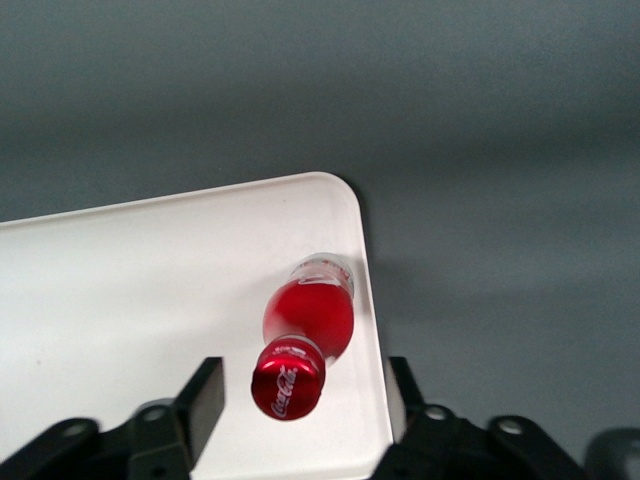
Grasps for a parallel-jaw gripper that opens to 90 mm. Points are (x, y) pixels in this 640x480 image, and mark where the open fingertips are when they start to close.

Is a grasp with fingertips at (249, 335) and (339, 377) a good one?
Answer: Yes

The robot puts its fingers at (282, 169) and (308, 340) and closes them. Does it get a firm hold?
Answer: No

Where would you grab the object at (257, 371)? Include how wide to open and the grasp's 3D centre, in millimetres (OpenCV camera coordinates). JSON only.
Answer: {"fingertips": [[243, 339], [348, 370]], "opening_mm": 49, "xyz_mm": [-13, 51, 172]}

